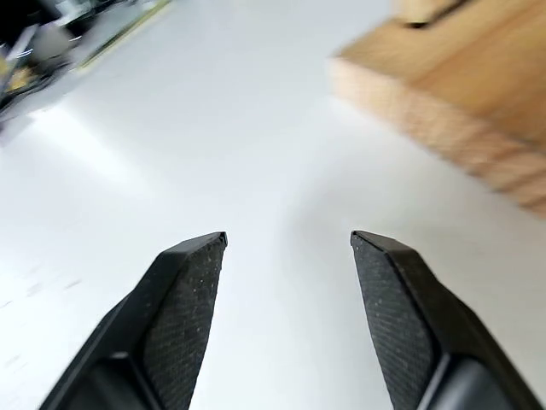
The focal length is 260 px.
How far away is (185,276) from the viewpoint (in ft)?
0.218

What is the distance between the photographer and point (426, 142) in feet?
0.438

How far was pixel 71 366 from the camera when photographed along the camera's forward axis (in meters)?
0.053

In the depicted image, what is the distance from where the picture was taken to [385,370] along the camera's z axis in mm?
73

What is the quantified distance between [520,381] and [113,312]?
0.278 ft

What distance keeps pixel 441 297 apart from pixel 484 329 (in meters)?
0.010

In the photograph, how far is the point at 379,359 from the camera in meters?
0.076

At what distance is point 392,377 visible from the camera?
0.068 m

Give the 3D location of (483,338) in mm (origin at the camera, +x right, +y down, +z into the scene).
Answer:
(43, 25, 55)

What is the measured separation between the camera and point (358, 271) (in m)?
0.088

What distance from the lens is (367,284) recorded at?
0.271ft

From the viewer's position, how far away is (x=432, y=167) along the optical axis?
12.4cm

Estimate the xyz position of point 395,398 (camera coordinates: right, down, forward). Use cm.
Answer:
(3.0, 4.5, 6.6)

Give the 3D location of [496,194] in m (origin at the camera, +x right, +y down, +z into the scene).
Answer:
(0.090, -0.011, 0.108)
